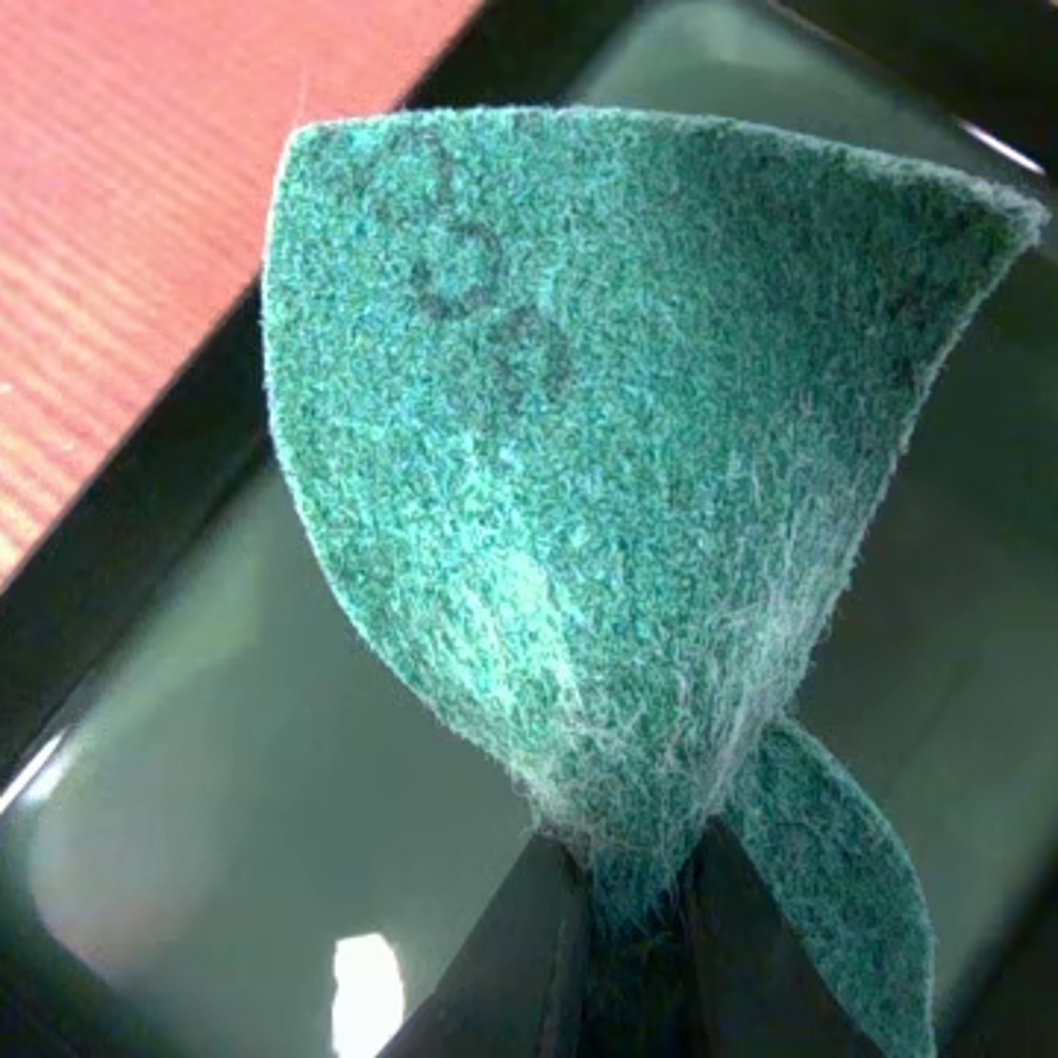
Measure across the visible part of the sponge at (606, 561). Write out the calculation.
True size: about 6.2 cm
Edges: (565, 843), (671, 116)
Size in the image = sqrt((671 - 565)^2 + (843 - 116)^2) = 735 px
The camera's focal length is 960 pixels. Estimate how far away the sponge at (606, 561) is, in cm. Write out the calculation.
Distance = focal length * true size / size in the image = 960 * 6.2 / 735 = 8.1 cm
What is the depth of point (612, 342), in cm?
7.8
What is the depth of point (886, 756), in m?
0.187
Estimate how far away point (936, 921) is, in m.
0.182
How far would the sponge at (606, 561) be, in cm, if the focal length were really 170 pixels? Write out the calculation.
Distance = focal length * true size / size in the image = 170 * 6.2 / 735 = 1.4 cm
